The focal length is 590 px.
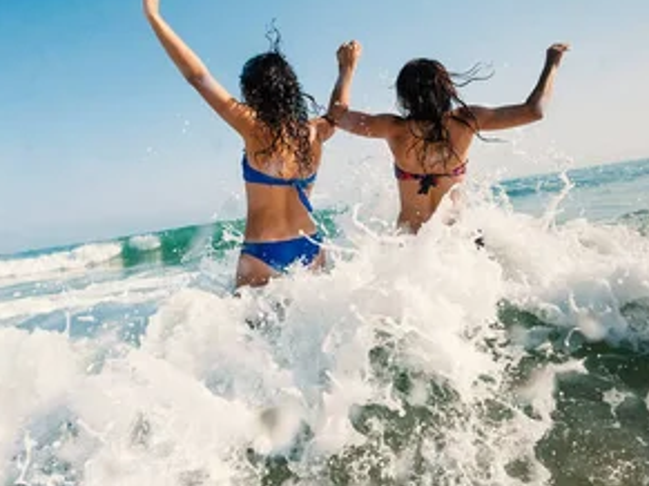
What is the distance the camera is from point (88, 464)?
9.40 feet

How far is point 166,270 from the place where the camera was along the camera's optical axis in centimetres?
1561

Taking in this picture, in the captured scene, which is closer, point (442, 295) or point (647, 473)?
point (647, 473)

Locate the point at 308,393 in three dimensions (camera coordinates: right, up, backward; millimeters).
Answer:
(-82, -785, -3249)

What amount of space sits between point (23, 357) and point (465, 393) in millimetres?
2645

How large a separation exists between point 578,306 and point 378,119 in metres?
2.01

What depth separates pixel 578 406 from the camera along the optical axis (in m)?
3.25

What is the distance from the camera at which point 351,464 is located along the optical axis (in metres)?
2.94

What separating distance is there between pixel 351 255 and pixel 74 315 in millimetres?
6174

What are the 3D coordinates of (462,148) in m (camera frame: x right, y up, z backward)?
(1.14, 0.79, -4.76)

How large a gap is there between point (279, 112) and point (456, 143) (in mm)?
1589

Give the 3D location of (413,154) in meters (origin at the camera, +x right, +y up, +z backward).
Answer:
(0.74, 0.74, -4.76)

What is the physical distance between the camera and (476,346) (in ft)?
12.4

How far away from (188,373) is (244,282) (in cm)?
109

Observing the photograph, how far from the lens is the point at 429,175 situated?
15.7ft

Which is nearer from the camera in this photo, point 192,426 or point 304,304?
point 192,426

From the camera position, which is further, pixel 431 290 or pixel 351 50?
pixel 351 50

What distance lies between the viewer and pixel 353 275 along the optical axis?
12.1 feet

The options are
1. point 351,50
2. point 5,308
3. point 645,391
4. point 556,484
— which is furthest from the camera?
point 5,308

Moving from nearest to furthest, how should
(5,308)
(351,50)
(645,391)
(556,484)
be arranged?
(556,484), (645,391), (351,50), (5,308)

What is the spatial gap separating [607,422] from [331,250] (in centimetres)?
194

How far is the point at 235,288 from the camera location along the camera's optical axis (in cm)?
445

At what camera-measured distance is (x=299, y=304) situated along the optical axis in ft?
11.9
